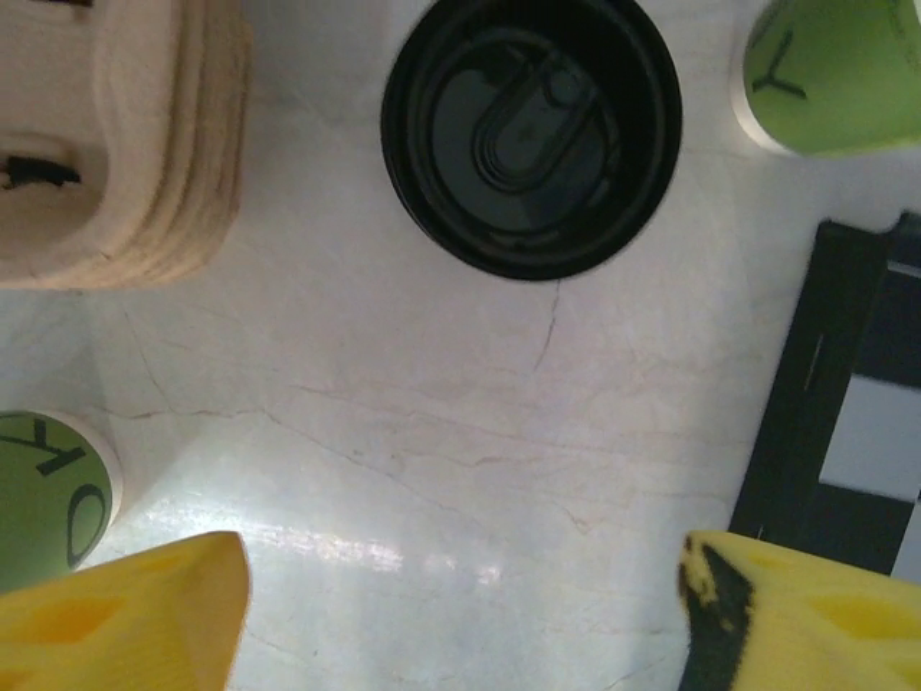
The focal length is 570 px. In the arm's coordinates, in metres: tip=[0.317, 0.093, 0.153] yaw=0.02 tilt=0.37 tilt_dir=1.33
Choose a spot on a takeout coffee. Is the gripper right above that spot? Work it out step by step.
Takeout coffee: pixel (530, 128)
Spot straight below the gripper: (427, 400)
Gap right in the image ≈ 0.034 m
Gap up in the image ≈ 0.096 m
Image right, in the arm's axes = (cos(yaw), sin(yaw)) = (cos(0.02), sin(0.02)) = (1.000, 0.020)
Image up, in the arm's axes = (-sin(yaw), cos(yaw)) = (-0.020, 1.000)
Move = gap right × image right + gap up × image up = 0.034 × (1.000, 0.020) + 0.096 × (-0.020, 1.000) = (0.032, 0.097) m
Goal = tip + move = (0.317, 0.093) + (0.032, 0.097) = (0.349, 0.190) m
Length of the move = √(0.032² + 0.097²) = 0.102 m
Lined up (within 0.02 m)? 0.102 ≥ 0.02, so no
